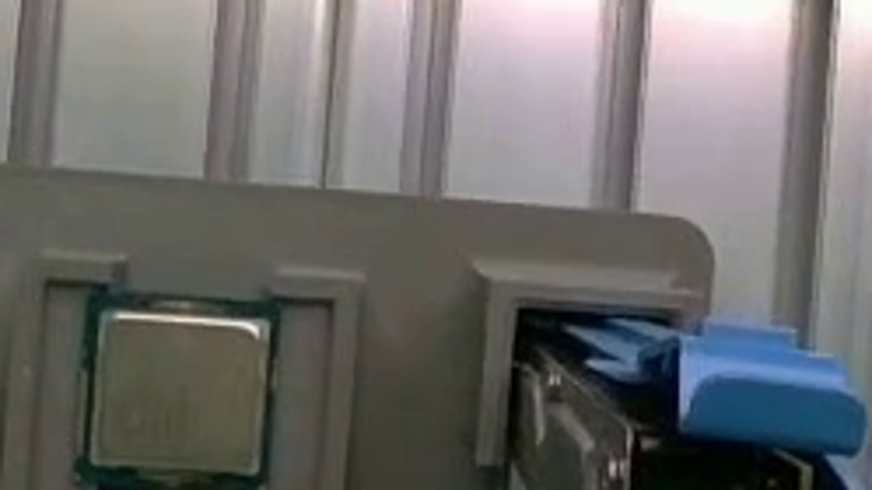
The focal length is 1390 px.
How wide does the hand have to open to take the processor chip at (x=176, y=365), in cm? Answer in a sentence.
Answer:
The breadth of the processor chip at (x=176, y=365) is about 3.3 centimeters.
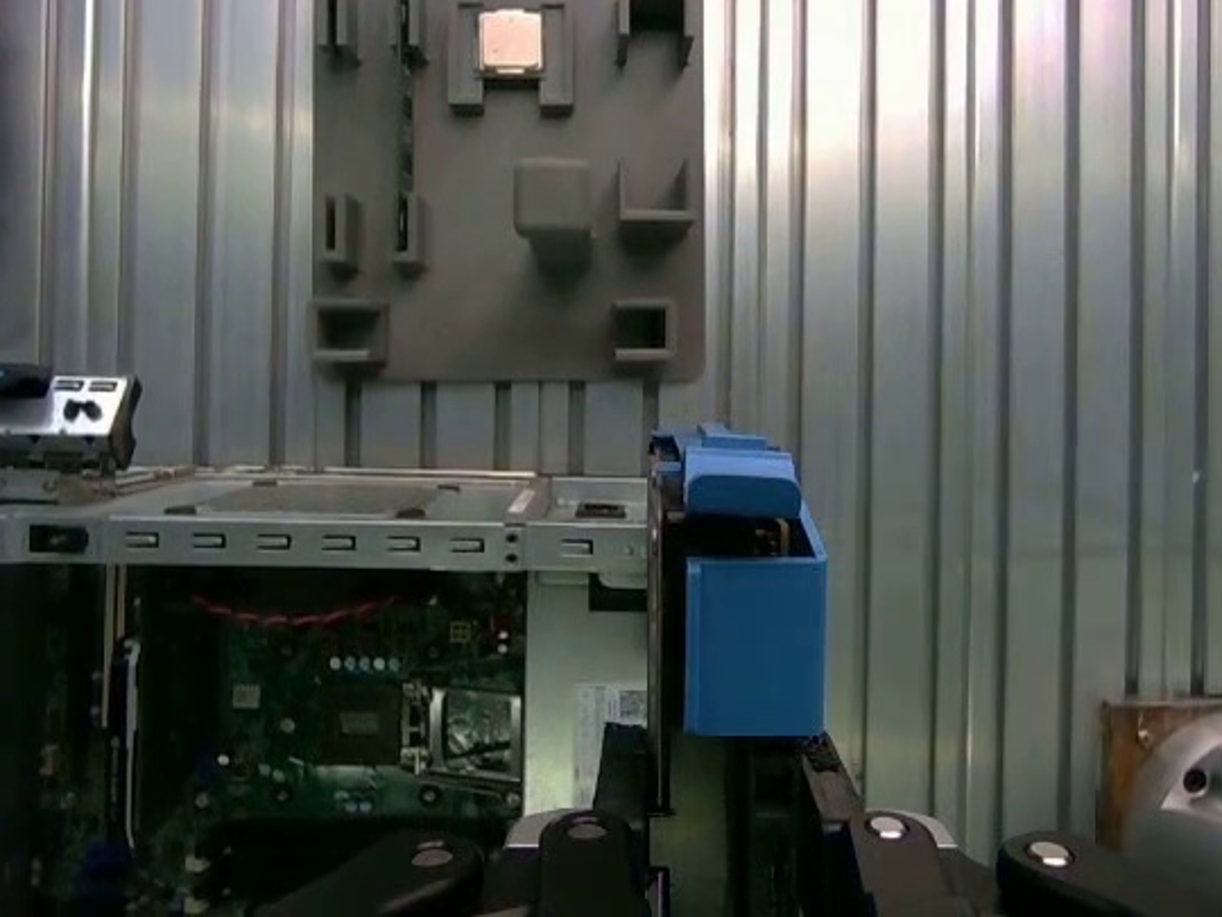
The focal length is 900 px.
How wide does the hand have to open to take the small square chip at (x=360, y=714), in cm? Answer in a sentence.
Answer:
The breadth of the small square chip at (x=360, y=714) is about 3.7 centimeters.
